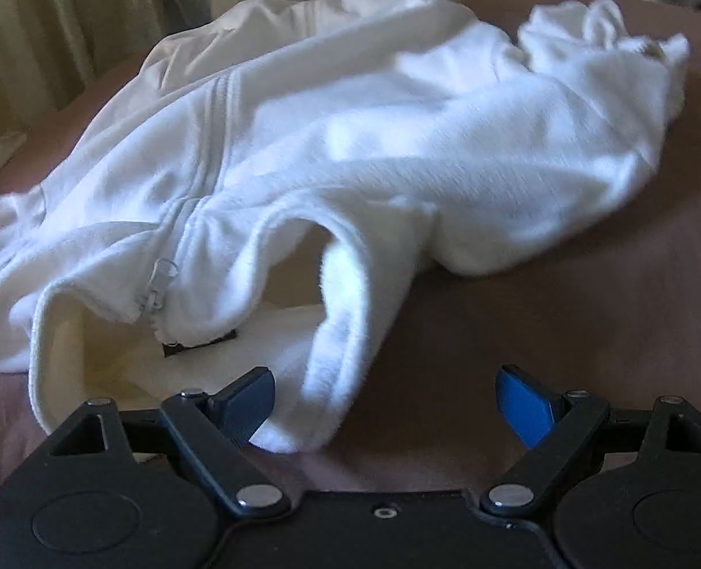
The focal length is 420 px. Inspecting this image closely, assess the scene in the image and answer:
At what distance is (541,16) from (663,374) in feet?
0.904

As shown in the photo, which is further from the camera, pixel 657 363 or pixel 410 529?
pixel 657 363

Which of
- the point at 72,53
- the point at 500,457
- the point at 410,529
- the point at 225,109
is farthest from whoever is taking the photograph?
the point at 72,53

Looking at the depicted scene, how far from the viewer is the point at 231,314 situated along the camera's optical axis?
0.536 ft

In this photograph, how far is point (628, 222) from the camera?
19.2cm

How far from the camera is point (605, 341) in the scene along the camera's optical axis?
0.162 m

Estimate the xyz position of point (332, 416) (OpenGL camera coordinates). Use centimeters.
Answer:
(-0.6, -4.4, -13.9)

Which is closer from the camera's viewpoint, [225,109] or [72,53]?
[225,109]

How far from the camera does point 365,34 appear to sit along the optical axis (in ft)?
0.983

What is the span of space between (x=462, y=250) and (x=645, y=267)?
94 mm

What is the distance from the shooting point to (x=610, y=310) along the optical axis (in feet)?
0.556

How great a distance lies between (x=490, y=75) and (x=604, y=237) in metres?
0.132

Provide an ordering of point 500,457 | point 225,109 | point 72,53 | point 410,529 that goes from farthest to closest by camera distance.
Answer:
point 72,53, point 225,109, point 500,457, point 410,529

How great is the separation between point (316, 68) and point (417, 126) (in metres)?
0.132

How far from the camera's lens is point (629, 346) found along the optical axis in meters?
0.158

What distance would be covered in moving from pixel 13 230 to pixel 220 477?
39.9 cm

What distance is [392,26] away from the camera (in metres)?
0.302

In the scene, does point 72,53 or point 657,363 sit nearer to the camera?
point 657,363

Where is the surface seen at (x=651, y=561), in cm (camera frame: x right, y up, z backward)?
(3.8, -3.6, -3.7)

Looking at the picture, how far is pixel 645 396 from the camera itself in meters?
0.143

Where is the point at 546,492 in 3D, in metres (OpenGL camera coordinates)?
(0.029, -0.031, -0.055)

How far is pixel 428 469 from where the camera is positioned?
0.500 ft

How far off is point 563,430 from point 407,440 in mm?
96
